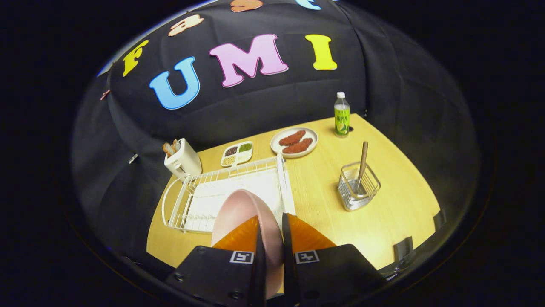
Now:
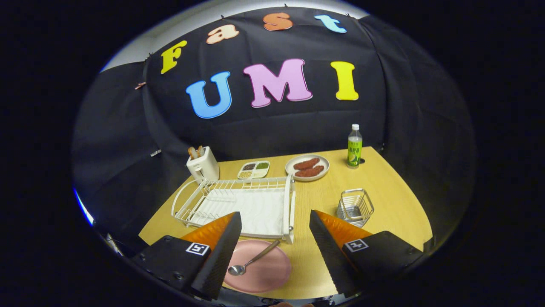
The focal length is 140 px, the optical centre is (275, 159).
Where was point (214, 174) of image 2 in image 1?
[196, 168]
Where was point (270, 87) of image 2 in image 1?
[241, 64]
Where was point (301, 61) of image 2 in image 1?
[273, 36]
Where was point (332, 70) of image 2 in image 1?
[307, 42]
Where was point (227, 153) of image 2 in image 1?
[205, 141]
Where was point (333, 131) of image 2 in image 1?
[314, 101]
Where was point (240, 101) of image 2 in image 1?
[209, 84]
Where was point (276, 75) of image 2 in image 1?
[247, 51]
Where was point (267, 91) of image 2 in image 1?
[238, 69]
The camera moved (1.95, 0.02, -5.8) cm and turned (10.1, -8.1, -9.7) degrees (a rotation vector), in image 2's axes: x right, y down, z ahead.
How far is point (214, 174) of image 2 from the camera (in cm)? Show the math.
In image 1: (196, 168)
Lens distortion: too large to triangulate
Estimated depth ≈ 63.1 cm
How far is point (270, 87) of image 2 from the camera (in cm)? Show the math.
In image 1: (241, 64)
Lens distortion: too large to triangulate
Estimated depth ≈ 67.5 cm
